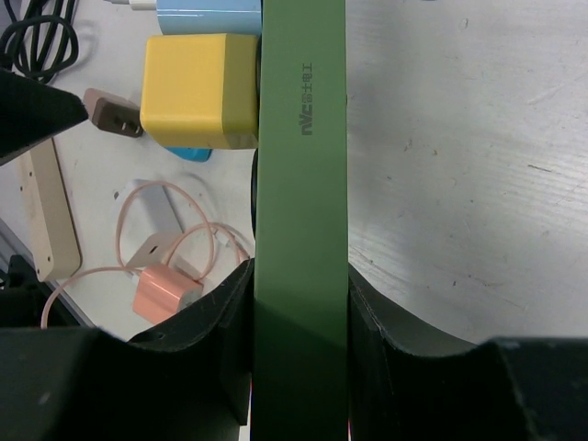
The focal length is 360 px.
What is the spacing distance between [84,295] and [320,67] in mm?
404

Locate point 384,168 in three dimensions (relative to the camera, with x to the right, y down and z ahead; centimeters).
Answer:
(4.7, -3.3, 20.5)

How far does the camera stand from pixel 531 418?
0.03 m

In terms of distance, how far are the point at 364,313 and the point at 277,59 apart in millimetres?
84

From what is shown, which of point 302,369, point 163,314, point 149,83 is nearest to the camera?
point 302,369

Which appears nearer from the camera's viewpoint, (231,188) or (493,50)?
(493,50)

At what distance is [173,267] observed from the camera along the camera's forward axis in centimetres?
30.9

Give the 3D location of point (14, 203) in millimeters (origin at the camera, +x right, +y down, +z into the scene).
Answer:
(-428, -34, 532)

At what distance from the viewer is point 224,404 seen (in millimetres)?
81

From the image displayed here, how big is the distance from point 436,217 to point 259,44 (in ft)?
0.39

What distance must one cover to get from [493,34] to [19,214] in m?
0.62

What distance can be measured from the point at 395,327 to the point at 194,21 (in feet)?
0.44

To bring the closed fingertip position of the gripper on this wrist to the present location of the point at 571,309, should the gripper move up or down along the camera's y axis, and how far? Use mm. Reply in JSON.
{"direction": "down", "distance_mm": 18}

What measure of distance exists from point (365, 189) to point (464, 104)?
6.8 cm

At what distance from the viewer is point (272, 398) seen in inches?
4.13

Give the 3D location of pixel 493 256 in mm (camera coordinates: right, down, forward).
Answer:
(93, 15, 173)

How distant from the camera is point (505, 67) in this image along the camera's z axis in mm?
171

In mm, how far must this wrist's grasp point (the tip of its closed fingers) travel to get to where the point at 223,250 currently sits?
139

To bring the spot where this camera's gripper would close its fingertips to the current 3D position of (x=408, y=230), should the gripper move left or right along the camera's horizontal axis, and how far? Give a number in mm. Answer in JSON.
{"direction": "right", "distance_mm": 60}

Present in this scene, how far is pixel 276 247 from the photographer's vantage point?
0.11 meters

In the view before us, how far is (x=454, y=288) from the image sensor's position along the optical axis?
18.3 centimetres

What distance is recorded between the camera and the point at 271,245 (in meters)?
0.11

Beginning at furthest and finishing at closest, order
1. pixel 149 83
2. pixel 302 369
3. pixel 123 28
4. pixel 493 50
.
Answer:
pixel 123 28, pixel 493 50, pixel 149 83, pixel 302 369

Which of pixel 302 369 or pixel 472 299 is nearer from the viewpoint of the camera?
pixel 302 369

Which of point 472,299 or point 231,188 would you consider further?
point 231,188

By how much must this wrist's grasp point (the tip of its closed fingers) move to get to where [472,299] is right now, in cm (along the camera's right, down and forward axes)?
(8.6, 1.8, 2.8)

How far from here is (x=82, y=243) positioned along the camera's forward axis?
408mm
